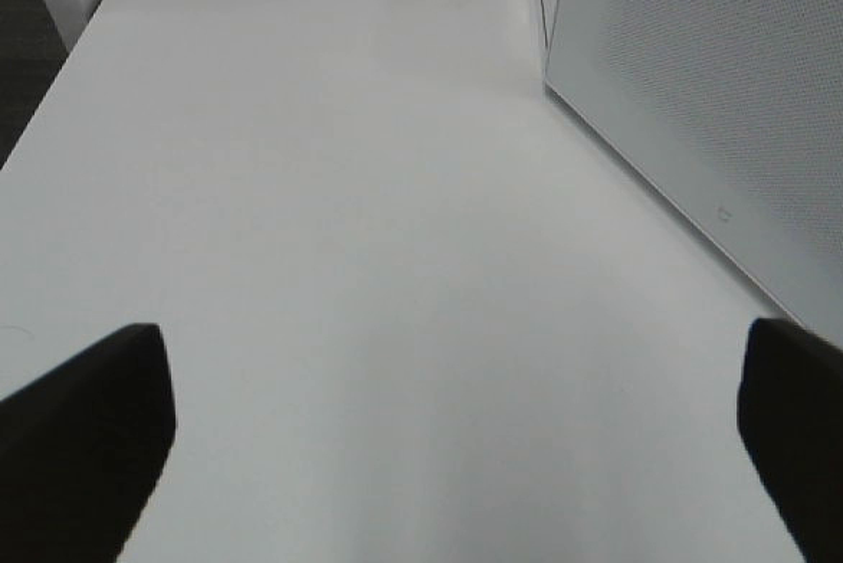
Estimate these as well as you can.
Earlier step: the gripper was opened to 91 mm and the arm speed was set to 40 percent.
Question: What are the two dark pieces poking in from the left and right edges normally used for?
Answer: They look like gripper fingers, which are used for grasping and holding objects.

Question: 600 millimeters forward along the gripper axis — would that still leave it short of the point @ [748, 88]? Write 1 for yes and 0 for no.
Answer: 0

Question: Is the point @ [748, 88] to the gripper's left or to its right?
Answer: right

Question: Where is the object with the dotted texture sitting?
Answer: It is on the white surface, over at the right side of the view.

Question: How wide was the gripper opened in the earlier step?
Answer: 91 mm

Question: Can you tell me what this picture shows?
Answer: It shows a mostly empty white surface with a pale grey, dotted-textured object at the upper right and two black gripper fingers at the lower sides.

